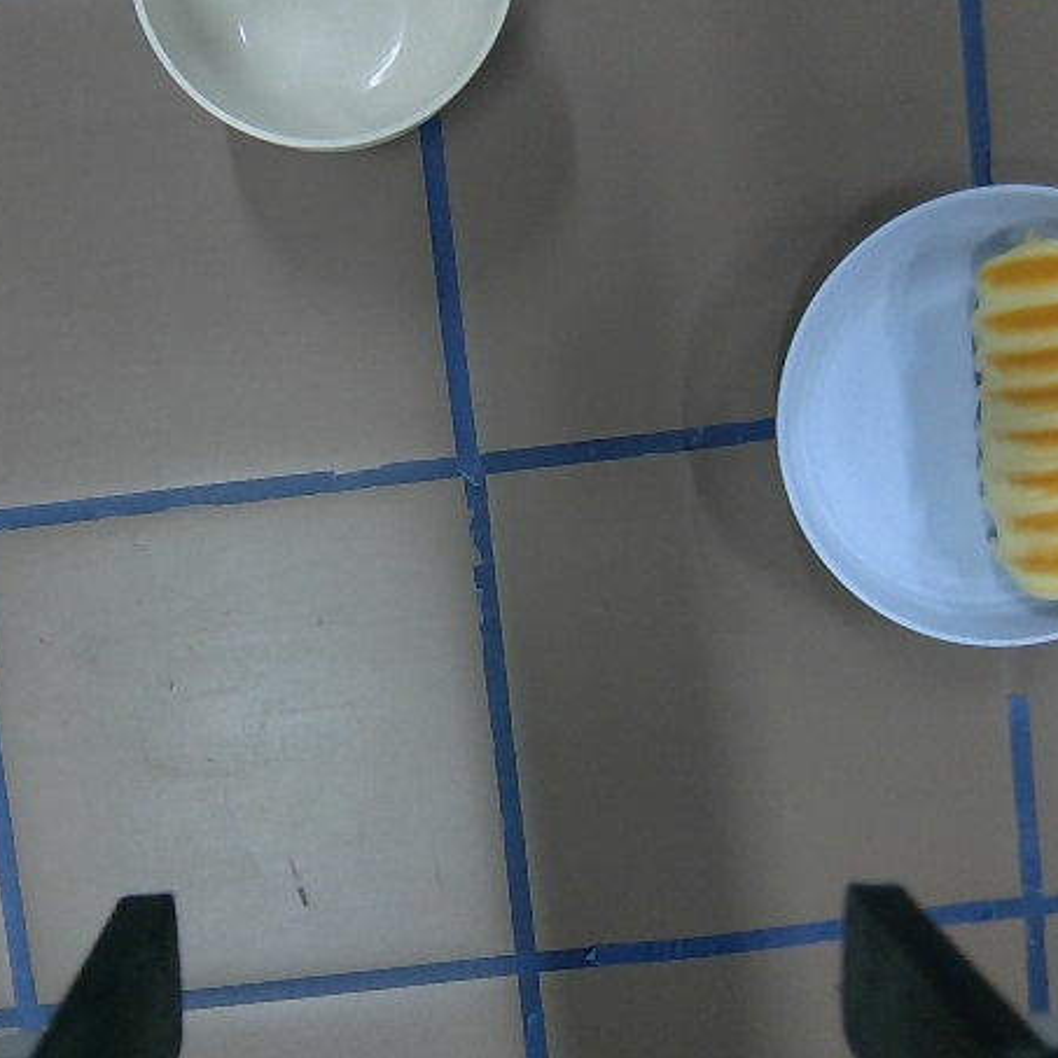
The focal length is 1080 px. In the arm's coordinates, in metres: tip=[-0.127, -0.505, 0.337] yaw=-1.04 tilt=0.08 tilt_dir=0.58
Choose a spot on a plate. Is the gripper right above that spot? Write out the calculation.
Plate: at (876, 400)
Spot straight below the gripper: (456, 621)
Offset right in the picture ≈ 0.193 m
Offset up in the picture ≈ 0.098 m
Picture right, in the arm's axes = (cos(yaw), sin(yaw)) = (cos(-1.04), sin(-1.04)) = (0.506, -0.862)
Picture up, in the arm's axes = (-sin(yaw), cos(yaw)) = (0.862, 0.506)
Move = offset right · picture right + offset up · picture up = 0.193 · (0.506, -0.862) + 0.098 · (0.862, 0.506) = (0.182, -0.117) m
Goal = tip + move = (-0.127, -0.505) + (0.182, -0.117) = (0.055, -0.622) m
Length of the move = √(0.182² + (-0.117)²) = 0.216 m
Lined up (within 0.02 m)? 0.216 ≥ 0.02, so no
